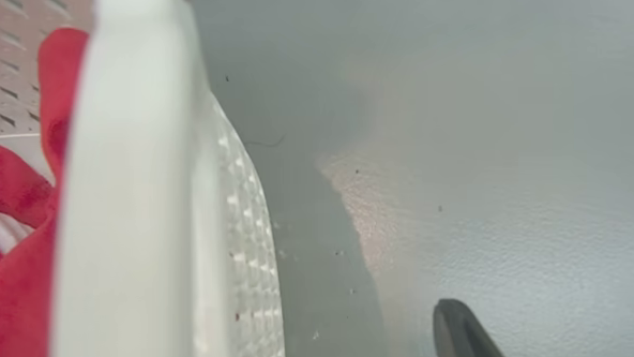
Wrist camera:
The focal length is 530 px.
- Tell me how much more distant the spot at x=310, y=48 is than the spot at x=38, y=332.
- Approx. 0.066 m.
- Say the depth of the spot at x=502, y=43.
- Approx. 0.192 m.
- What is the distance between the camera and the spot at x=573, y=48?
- Approx. 0.186 m.
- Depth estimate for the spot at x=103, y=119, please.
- Approx. 0.049 m.
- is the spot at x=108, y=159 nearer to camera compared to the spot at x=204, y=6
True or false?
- True.
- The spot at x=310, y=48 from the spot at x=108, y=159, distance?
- Approx. 0.168 m.
